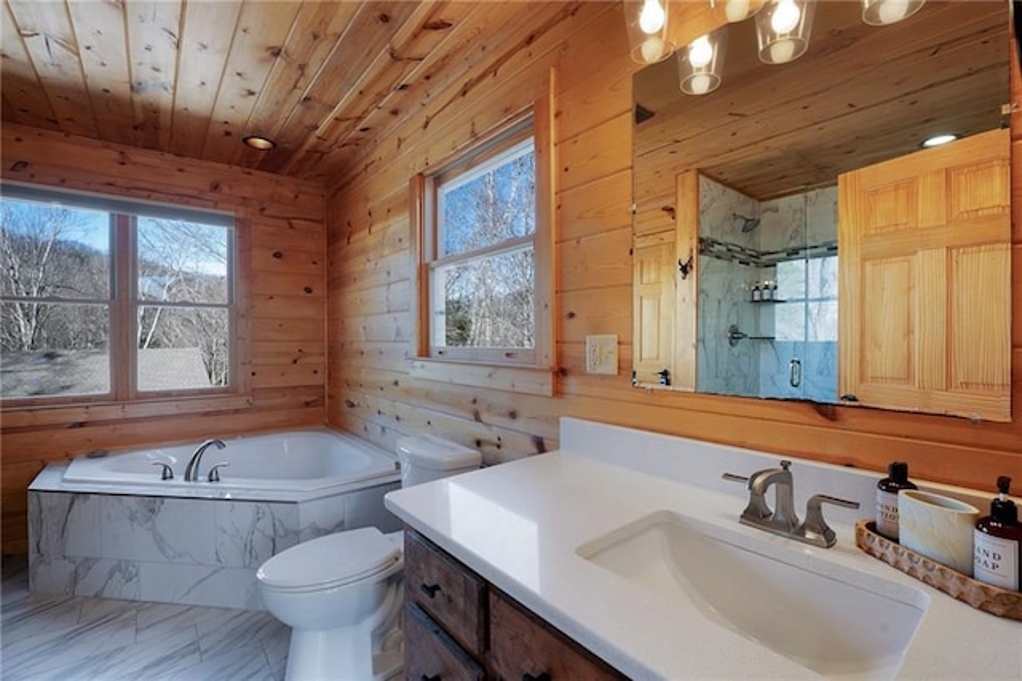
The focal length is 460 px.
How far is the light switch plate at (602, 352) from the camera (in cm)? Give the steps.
Opposite edges: (602, 334), (602, 375)
Physical size ≈ 12.1 cm
Apparent size = 375 - 334 = 41 px
Depth = focal length · physical size / apparent size = 460 · 12.1 / 41 = 135.8 cm
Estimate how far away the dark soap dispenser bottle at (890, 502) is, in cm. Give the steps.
Opposite edges: (905, 462), (879, 534)
Physical size ≈ 12.8 cm
Apparent size = √((905 - 879)² + (534 - 462)²) = 77 px
Depth = focal length · physical size / apparent size = 460 · 12.8 / 77 = 76.5 cm
